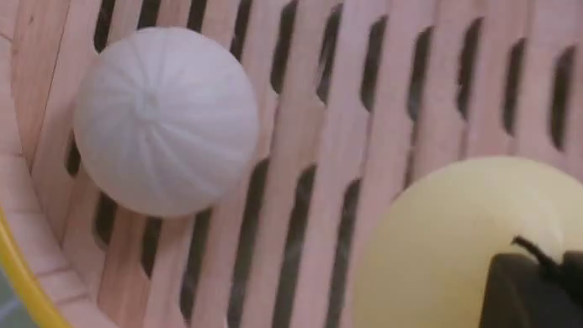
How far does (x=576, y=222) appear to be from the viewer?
12.0 centimetres

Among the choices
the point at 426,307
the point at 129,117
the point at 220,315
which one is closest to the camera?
the point at 426,307

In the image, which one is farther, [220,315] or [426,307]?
[220,315]

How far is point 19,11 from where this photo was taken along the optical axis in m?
0.217

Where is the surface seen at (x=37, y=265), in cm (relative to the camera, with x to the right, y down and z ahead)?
(-6.5, 2.6, 19.4)

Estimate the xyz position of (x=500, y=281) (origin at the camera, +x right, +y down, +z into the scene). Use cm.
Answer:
(2.9, 1.7, 11.1)

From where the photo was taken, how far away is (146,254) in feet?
0.716

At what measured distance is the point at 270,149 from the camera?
223 mm

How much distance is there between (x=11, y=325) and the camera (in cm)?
24.9

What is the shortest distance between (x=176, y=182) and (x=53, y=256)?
4.4 centimetres

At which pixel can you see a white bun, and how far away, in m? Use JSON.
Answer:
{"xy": [166, 122], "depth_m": 0.190}

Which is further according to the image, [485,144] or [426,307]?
[485,144]

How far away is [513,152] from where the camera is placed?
0.221m

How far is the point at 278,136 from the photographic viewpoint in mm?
224

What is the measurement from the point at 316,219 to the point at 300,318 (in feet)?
0.091

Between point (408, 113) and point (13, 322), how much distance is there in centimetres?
14.5

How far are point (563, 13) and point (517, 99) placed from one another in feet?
0.095

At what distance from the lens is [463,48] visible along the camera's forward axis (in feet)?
0.743
